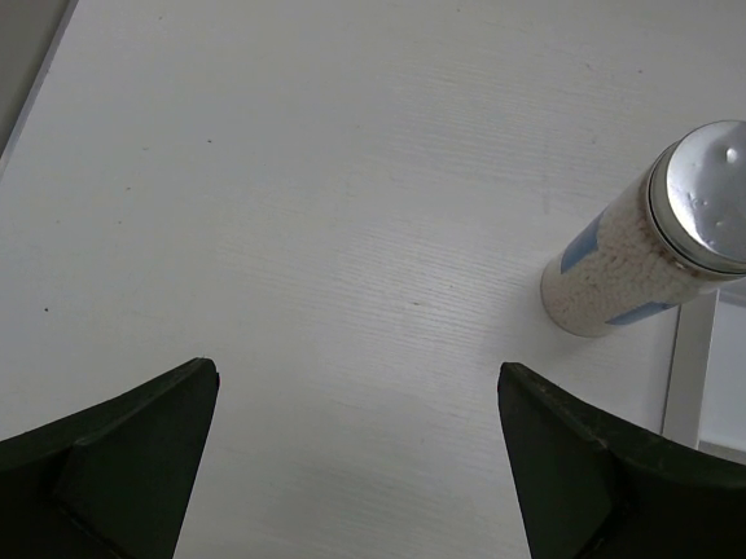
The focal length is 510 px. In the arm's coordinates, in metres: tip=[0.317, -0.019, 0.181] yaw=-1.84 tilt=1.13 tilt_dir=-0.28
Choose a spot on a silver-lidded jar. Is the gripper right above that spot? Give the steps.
Silver-lidded jar: pixel (706, 220)
Where the gripper would land: (359, 409)
Offset right in the picture ≈ 0.126 m
Offset up in the picture ≈ 0.059 m
Picture right, in the arm's axes = (cos(yaw), sin(yaw)) = (cos(-1.84), sin(-1.84)) = (-0.266, -0.964)
Picture up, in the arm's axes = (-sin(yaw), cos(yaw)) = (0.964, -0.266)
Move = offset right · picture right + offset up · picture up = 0.126 · (-0.266, -0.964) + 0.059 · (0.964, -0.266) = (0.023, -0.137) m
Goal = tip + move = (0.317, -0.019) + (0.023, -0.137) = (0.340, -0.156) m
Length of the move = √(0.023² + (-0.137)²) = 0.139 m
Lined up (within 0.02 m)? 0.139 ≥ 0.02, so no
